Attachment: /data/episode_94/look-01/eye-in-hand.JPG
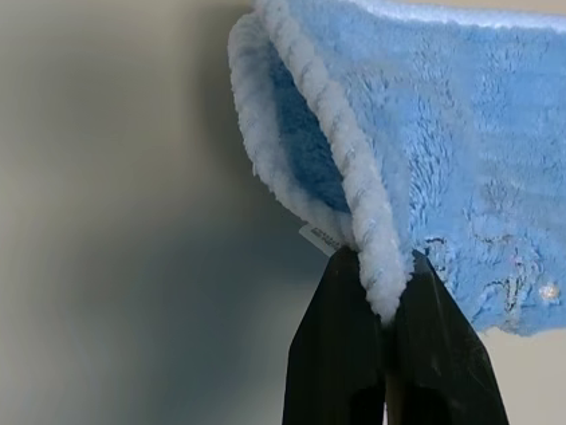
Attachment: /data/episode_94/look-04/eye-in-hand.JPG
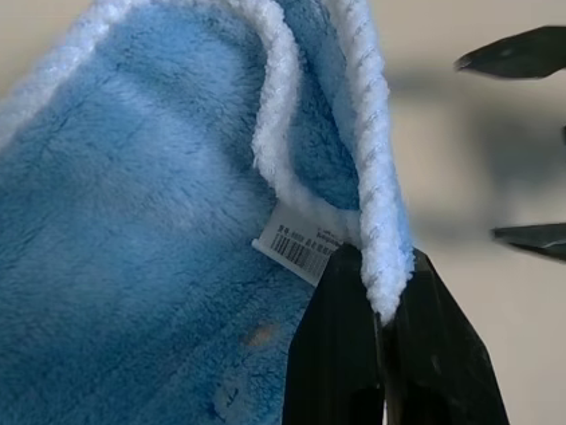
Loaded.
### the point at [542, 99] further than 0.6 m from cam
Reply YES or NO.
NO

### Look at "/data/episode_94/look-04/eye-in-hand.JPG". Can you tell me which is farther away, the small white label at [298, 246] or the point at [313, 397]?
Looks like the small white label at [298, 246].

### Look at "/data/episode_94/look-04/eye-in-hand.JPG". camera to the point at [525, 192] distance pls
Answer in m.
Roughly 0.294 m from the viewpoint.

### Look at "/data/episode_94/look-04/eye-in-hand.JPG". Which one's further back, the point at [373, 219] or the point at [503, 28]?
the point at [503, 28]

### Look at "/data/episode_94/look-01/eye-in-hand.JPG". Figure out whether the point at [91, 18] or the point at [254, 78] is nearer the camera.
The point at [254, 78] is closest.

